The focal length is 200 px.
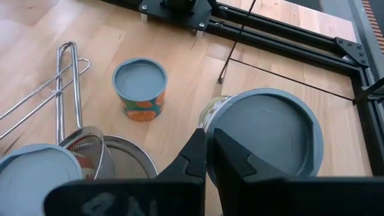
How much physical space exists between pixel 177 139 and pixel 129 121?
7.0 centimetres

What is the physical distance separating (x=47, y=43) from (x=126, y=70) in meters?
0.169

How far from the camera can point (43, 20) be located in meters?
0.321

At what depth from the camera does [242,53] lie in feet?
1.161

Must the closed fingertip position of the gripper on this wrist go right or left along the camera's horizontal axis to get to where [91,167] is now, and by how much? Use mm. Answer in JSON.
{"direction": "left", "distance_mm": 93}

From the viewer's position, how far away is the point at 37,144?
6.03 inches

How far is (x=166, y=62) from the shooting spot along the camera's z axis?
319 millimetres

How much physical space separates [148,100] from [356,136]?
275 millimetres

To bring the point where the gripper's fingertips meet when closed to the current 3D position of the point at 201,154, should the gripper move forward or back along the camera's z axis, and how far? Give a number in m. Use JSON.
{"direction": "back", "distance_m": 0.035}

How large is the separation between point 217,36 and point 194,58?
77 millimetres

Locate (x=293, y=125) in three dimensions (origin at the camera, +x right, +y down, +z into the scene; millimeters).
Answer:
(59, 10, 114)

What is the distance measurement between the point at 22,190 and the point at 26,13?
0.320 m

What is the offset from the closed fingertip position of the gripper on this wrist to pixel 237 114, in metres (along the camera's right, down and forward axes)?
(0.015, -0.015, 0.003)

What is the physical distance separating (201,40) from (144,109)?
18.6 centimetres

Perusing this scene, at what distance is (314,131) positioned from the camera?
0.111m

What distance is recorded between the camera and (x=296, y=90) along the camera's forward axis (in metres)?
0.280

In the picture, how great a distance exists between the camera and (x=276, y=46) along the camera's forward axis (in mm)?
356

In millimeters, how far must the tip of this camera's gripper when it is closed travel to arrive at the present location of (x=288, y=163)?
47

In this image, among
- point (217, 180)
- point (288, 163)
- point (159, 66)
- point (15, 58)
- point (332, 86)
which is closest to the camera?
point (217, 180)

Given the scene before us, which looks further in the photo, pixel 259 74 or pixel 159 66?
pixel 259 74

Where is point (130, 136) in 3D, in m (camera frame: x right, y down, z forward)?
(-0.081, 0.037, 0.253)

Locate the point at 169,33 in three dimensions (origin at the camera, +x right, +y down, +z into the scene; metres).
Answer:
(-0.042, -0.136, 0.351)

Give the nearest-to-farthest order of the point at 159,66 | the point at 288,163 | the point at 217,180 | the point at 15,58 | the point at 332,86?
the point at 217,180 < the point at 288,163 < the point at 159,66 < the point at 15,58 < the point at 332,86

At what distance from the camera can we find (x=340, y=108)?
0.914 feet

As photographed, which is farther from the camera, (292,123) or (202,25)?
(202,25)

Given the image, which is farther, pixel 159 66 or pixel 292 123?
pixel 159 66

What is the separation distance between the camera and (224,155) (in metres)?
0.077
